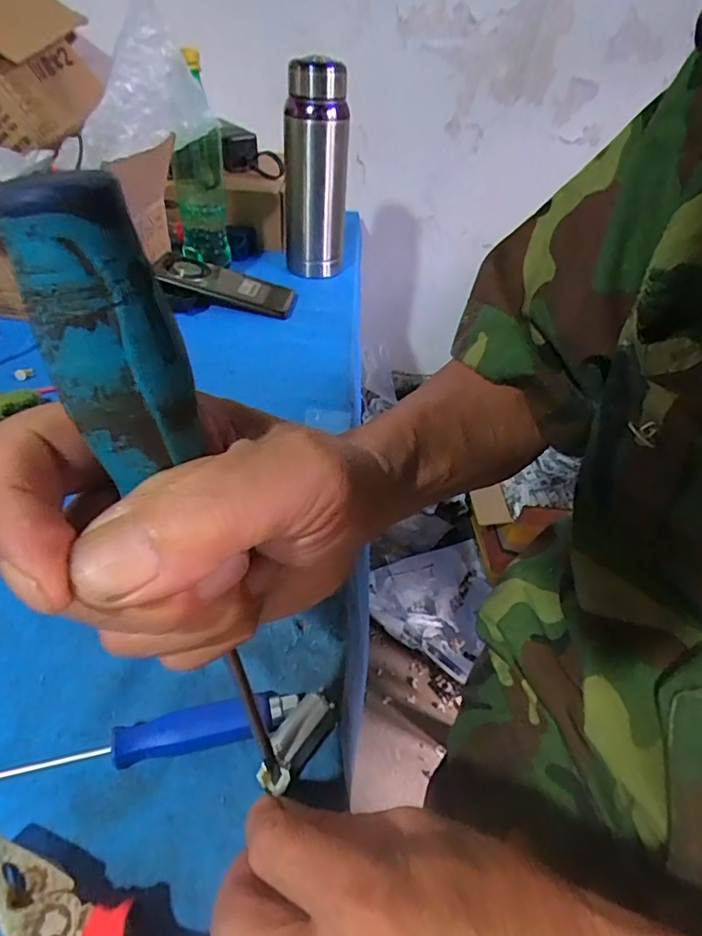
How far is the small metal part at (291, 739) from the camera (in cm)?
26.6
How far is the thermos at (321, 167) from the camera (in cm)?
68.7
